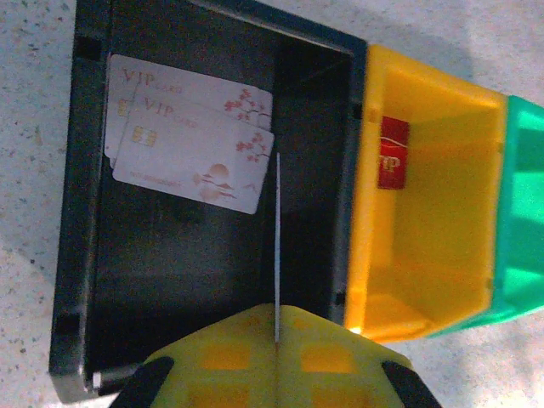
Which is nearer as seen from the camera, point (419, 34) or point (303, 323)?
point (303, 323)

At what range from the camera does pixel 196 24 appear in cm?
14.8

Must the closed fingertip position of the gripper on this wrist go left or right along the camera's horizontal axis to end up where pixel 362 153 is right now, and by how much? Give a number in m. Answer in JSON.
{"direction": "right", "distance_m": 0.042}

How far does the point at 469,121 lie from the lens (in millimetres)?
224

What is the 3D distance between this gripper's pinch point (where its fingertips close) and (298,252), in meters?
0.09

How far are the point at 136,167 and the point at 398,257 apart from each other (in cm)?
20.7

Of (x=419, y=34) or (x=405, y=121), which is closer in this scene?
(x=405, y=121)

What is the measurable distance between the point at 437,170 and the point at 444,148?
0.02m

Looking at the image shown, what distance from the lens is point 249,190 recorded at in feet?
0.68

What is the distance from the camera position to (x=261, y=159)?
21.0 centimetres

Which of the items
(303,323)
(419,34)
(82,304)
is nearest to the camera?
(303,323)

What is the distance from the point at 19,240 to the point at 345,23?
0.826 ft

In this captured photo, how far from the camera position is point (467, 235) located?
0.727 ft

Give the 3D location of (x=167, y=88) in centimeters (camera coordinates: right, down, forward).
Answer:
(-5.8, -6.4, 18.3)

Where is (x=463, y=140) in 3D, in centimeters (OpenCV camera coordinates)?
(13.3, -4.4, 22.8)

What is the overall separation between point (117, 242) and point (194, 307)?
0.195 ft

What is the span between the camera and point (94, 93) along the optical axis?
11.0cm

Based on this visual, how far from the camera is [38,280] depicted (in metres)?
0.17

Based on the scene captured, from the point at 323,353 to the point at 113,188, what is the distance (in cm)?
14.7

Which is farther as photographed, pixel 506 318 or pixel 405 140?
pixel 506 318

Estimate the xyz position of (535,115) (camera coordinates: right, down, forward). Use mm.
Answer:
(185, -62, 230)

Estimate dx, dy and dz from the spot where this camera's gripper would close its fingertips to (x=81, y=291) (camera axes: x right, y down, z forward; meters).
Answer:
(-0.065, -0.005, 0.016)

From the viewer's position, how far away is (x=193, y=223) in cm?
19.6

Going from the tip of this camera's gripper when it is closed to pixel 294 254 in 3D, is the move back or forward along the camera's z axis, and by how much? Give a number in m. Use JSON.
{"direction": "forward", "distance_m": 0.092}

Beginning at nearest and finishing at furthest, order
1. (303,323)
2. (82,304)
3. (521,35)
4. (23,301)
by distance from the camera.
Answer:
(303,323), (82,304), (23,301), (521,35)

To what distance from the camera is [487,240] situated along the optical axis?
21.2 centimetres
